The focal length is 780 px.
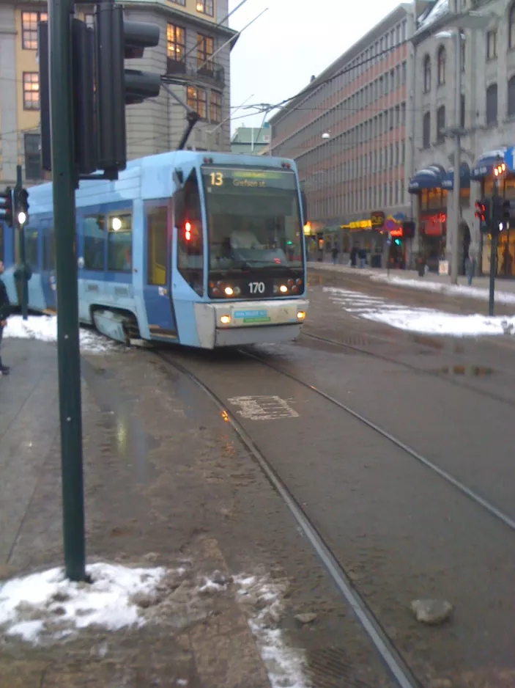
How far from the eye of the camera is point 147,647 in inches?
145

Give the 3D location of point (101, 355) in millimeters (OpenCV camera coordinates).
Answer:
(-2716, 198, 13609)

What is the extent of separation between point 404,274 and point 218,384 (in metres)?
37.7

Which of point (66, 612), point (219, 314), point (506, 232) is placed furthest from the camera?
point (506, 232)

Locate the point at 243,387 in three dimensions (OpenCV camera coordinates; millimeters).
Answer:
(-190, 595, 10680)

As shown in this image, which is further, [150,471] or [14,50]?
[14,50]

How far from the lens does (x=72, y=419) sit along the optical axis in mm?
4211

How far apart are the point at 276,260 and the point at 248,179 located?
1302mm

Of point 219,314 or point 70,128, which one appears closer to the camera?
point 70,128

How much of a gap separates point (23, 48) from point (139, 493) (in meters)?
42.1

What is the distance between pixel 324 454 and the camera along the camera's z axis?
7.28 metres

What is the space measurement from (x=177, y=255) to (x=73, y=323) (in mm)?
7965

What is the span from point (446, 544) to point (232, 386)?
597cm

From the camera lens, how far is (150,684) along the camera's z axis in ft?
11.1

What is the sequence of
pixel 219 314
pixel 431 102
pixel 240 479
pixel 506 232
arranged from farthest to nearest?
pixel 431 102
pixel 506 232
pixel 219 314
pixel 240 479

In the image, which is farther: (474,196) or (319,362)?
(474,196)

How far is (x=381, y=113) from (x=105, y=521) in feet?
198

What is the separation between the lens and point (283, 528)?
5379 millimetres

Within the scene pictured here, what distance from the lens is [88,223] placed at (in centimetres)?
1522

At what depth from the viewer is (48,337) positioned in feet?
52.5

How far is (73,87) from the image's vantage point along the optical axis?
13.4 feet

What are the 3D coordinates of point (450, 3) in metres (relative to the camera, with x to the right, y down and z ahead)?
(11.35, -20.05, 46.06)

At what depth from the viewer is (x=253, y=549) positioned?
4992 millimetres
